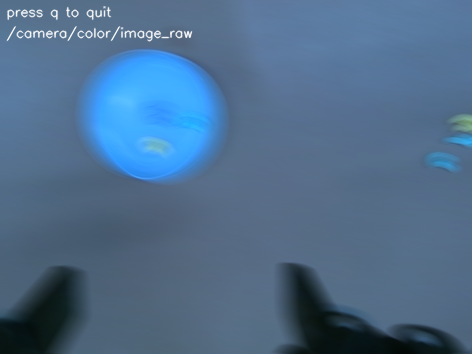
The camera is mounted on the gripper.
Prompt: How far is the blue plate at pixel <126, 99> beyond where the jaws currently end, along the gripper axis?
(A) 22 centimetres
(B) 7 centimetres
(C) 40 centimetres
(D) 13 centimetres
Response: (C) 40 centimetres

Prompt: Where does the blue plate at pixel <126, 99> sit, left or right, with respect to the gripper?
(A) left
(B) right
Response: (A) left

